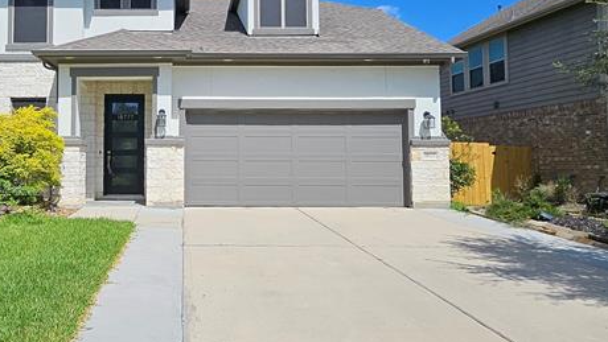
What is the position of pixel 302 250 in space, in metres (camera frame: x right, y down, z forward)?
(-0.13, 1.12, 7.60)

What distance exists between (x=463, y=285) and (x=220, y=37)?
31.7 ft

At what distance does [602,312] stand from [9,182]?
31.5 feet

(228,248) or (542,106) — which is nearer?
(228,248)

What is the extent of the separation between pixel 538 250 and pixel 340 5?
11280 mm

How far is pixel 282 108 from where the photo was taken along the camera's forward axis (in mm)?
12687

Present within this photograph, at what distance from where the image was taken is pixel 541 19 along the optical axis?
16.9 m

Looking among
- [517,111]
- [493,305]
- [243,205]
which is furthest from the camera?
[517,111]

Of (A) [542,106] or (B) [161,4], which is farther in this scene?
(A) [542,106]

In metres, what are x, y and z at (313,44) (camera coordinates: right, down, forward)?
(0.07, -3.29, 13.56)

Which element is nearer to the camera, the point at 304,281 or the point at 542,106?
the point at 304,281

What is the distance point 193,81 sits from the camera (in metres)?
12.4

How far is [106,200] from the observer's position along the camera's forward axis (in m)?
12.1

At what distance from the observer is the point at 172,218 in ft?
33.0

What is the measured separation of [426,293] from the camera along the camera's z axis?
5.81 m

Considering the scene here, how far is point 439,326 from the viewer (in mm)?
4795

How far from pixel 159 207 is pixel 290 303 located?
7185 millimetres

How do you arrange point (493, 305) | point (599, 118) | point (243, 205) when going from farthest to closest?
point (599, 118) → point (243, 205) → point (493, 305)

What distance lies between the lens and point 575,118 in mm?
15776

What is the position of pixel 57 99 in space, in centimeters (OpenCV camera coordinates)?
(-602, -176, 1134)

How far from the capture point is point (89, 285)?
485 centimetres

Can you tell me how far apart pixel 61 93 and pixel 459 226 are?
905 cm

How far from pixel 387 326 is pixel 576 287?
9.51ft
